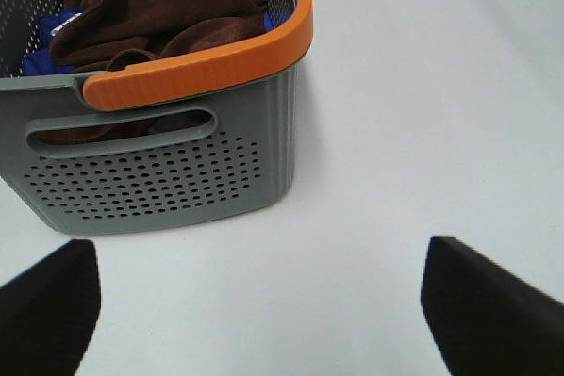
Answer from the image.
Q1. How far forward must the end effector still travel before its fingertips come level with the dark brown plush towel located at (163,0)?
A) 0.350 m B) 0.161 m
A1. A) 0.350 m

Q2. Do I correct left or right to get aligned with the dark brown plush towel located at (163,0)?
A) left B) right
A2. A) left

